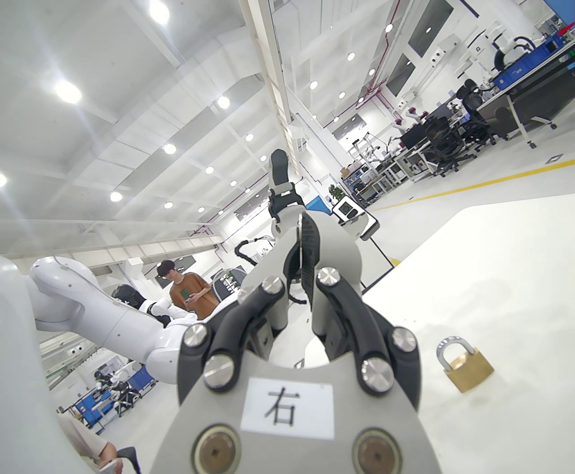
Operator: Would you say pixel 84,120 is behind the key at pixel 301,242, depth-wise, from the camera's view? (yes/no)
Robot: Yes.
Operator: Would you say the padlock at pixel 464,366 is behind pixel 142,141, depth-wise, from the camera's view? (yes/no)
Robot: No.
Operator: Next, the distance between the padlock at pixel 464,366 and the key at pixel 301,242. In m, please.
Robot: That's roughly 0.256m.
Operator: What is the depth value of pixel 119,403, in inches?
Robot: The camera is 171.1in from pixel 119,403.
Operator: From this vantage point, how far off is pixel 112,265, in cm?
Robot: Maybe 505.2cm.
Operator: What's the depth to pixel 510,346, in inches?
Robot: 8.8in.
